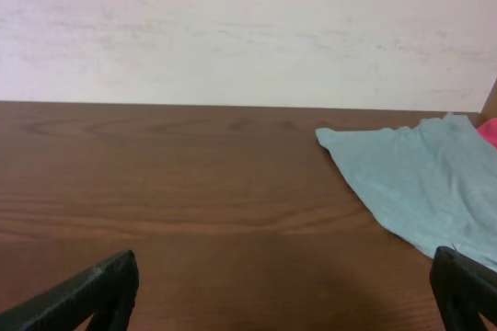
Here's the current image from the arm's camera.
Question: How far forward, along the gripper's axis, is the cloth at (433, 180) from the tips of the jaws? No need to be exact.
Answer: 31 cm

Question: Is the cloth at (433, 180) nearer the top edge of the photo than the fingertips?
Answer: Yes

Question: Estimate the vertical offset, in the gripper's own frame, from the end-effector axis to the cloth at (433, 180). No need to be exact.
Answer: Down 13 cm

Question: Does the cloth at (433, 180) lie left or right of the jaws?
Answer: Right

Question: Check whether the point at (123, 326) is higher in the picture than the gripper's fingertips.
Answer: No

